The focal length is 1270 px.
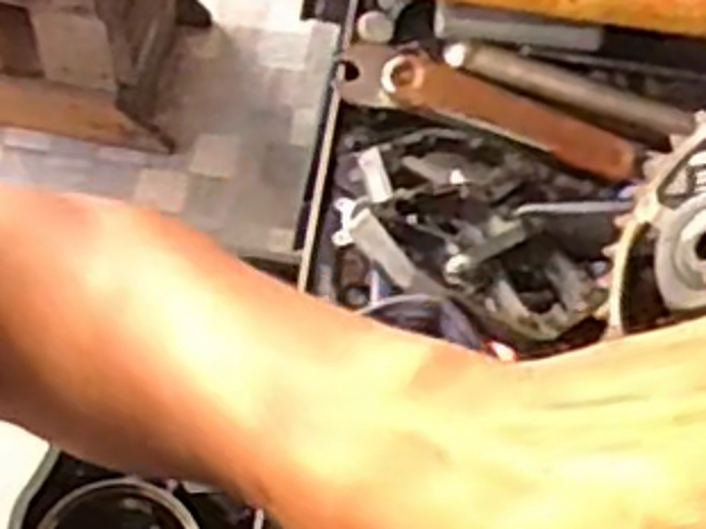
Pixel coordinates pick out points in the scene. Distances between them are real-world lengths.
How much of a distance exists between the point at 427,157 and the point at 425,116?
0.034m

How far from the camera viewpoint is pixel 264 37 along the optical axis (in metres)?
1.882

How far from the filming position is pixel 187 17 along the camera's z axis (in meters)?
1.852

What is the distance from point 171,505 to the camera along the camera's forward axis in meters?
0.744

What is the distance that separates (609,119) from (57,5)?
3.036 ft

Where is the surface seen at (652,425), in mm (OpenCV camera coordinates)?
(50, 27, 222)

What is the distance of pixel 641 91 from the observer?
2.575 ft

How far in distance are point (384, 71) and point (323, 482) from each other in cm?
53.0

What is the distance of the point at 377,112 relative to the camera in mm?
778

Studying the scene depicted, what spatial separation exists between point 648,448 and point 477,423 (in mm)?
46

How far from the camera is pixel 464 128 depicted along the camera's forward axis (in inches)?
29.98

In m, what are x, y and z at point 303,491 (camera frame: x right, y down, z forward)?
(-0.011, 0.049, 0.276)

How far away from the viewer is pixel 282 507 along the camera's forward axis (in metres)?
0.280

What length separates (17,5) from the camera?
1.525 meters

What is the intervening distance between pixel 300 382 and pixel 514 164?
479 millimetres

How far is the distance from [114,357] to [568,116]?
47.8cm

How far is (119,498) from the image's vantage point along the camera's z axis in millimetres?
749

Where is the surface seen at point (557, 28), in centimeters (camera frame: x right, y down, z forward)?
(12.0, -14.0, 77.6)
